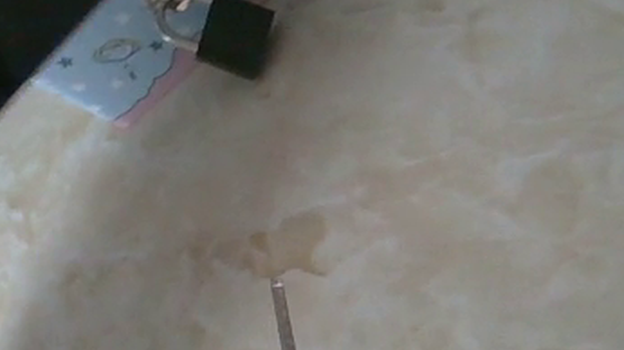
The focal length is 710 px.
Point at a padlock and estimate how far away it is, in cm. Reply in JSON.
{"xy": [231, 46], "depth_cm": 31.4}
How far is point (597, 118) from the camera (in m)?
0.221
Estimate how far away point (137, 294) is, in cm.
33.8
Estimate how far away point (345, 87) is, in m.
0.291
